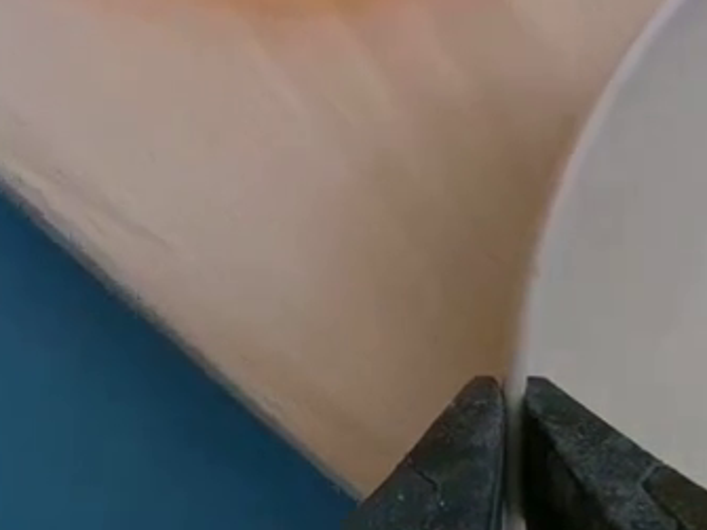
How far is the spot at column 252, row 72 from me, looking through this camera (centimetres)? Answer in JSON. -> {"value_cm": 12.1}
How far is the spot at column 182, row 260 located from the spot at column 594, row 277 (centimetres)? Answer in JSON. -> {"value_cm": 6.5}
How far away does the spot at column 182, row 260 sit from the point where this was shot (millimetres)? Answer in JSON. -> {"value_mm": 112}
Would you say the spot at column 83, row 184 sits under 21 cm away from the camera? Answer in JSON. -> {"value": true}
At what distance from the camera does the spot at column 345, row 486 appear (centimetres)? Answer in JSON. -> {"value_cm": 12.7}
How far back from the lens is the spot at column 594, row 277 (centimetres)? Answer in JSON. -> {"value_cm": 10.6}
